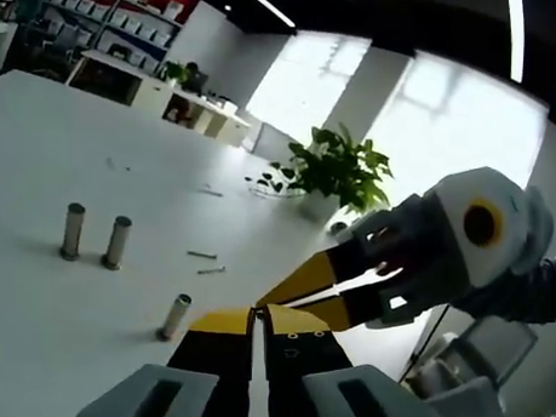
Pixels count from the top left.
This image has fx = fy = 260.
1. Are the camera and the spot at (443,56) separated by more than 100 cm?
yep
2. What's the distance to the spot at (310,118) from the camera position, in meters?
It's roughly 3.395 m from the lens.
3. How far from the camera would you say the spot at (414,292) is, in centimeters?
Maybe 14.2 cm.
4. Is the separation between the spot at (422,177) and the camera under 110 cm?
nope
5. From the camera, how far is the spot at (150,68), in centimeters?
The depth is 386.7 cm.
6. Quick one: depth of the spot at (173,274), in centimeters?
Approximately 30.6 cm.
